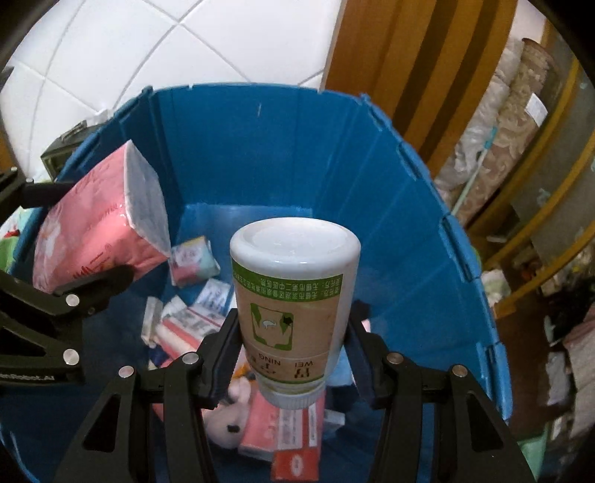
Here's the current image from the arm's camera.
Question: Find out if the bin near (298, 149) is farther than 7 inches from the camera
Reply YES or NO.
Answer: YES

Question: i need the depth for the white plush near (232, 408)
Round it. Write numbers in words.
Answer: Nine inches

Question: Measure how far the bin near (298, 149) and the white plush near (232, 408) are from each other. Round it. Write numbers in words.
Answer: Seventeen inches

Question: which of the surface at (396, 357) and the surface at (181, 88) does the camera see from farther away
Answer: The surface at (181, 88)

